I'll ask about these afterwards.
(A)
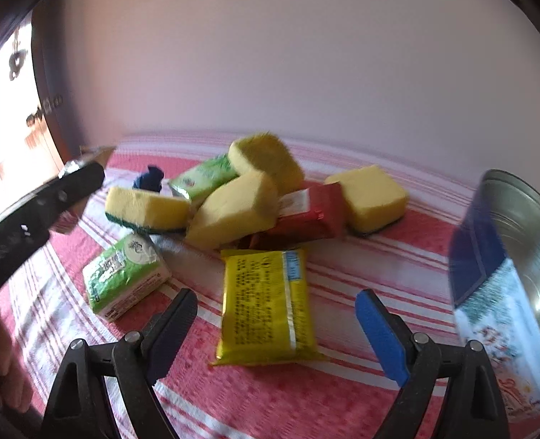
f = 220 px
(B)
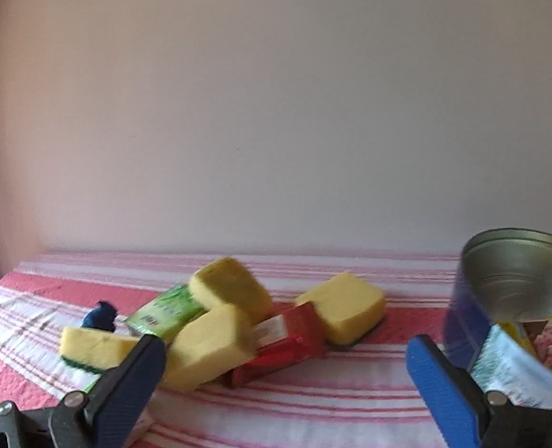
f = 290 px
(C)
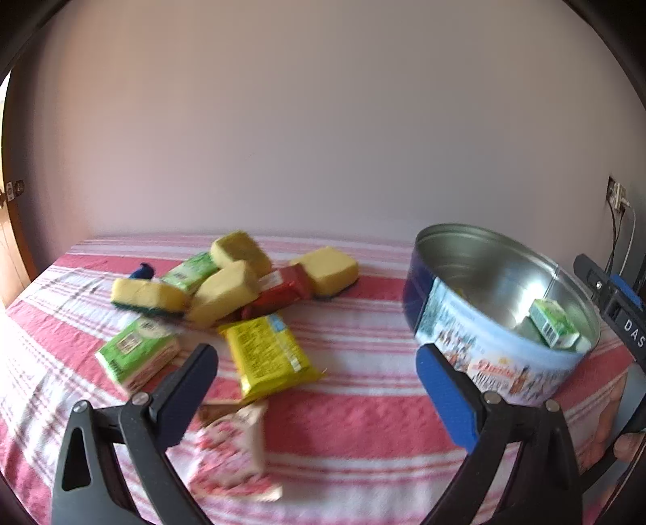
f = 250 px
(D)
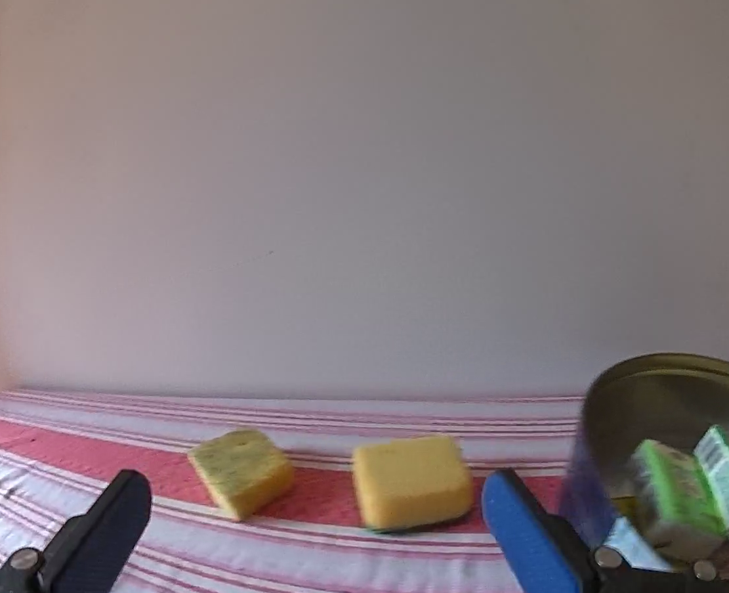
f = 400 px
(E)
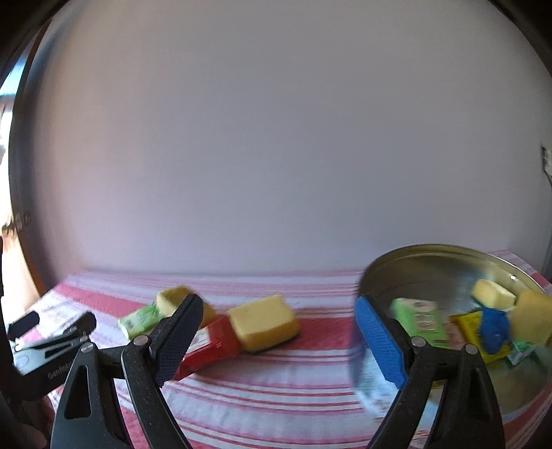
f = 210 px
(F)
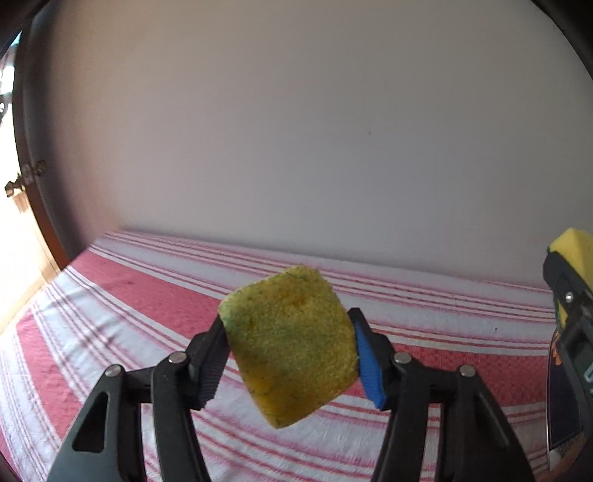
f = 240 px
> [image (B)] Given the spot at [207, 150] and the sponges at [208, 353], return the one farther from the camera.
the spot at [207, 150]
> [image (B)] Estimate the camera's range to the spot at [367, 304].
21.5cm
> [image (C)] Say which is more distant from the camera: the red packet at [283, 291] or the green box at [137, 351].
the red packet
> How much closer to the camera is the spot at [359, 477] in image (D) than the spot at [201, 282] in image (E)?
18.6cm
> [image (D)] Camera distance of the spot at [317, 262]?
33.8cm
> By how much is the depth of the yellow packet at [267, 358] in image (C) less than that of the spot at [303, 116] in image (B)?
13.7cm
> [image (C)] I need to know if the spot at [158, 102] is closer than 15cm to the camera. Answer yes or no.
no
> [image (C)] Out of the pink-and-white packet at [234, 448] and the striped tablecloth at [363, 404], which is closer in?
the pink-and-white packet
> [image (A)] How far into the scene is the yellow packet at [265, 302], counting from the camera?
12.7cm
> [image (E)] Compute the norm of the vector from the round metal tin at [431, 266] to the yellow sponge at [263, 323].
27.3cm
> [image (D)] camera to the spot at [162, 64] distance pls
29.3cm
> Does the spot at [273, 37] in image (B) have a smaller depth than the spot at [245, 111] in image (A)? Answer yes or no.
yes
